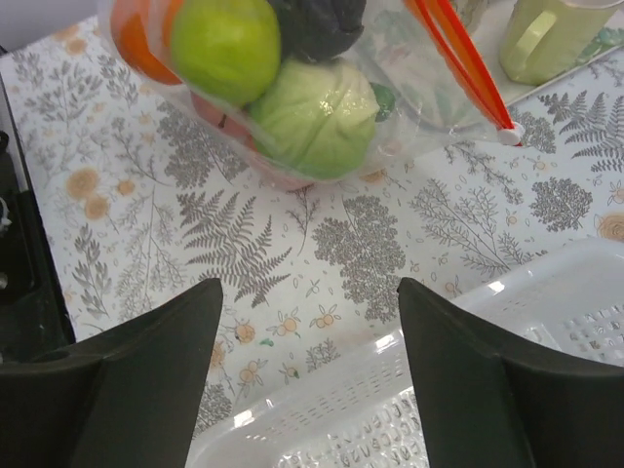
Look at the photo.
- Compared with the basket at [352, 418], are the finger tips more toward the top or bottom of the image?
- Top.
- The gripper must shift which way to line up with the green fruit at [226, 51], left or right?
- Left.
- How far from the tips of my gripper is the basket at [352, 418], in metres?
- 0.232 m.
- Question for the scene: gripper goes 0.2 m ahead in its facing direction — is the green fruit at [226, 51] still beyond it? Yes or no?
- No.
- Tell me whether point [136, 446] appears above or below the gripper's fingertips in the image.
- Below.
